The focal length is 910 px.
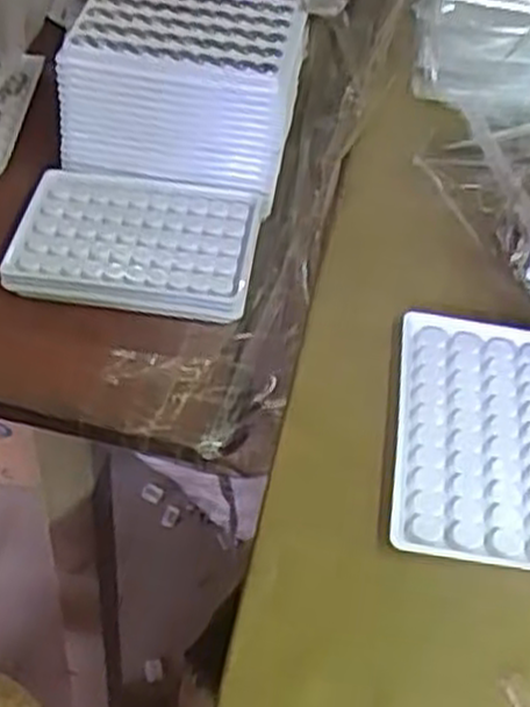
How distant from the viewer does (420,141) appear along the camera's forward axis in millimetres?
529

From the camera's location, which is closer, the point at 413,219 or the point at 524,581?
the point at 524,581

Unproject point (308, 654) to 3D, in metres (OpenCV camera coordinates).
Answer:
(0.015, 0.108, 0.322)

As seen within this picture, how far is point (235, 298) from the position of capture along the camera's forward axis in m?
0.468

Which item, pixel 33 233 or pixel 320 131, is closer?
pixel 33 233

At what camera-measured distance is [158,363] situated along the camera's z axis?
464 mm

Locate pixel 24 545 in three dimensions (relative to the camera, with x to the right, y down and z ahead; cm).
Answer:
(-32.4, 25.9, 120.0)

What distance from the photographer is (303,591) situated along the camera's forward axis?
1.121 ft

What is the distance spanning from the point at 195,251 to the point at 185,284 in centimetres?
3.0

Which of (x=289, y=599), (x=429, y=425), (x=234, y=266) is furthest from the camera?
(x=234, y=266)

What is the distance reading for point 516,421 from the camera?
1.313 ft

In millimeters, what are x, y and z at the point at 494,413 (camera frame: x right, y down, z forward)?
(100, 26, 402)

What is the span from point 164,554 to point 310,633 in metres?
0.931

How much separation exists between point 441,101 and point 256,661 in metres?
0.368

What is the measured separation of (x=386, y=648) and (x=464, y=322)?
16.8 cm

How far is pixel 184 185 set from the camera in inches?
20.73

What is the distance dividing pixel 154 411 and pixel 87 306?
7.7 centimetres

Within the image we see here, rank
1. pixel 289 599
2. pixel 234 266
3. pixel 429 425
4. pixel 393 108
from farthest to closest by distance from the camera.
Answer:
1. pixel 393 108
2. pixel 234 266
3. pixel 429 425
4. pixel 289 599

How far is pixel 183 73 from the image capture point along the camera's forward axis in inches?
19.41

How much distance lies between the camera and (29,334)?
0.470 meters

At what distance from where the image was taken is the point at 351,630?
33.0 cm

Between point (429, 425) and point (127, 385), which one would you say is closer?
point (429, 425)

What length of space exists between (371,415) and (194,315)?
123mm
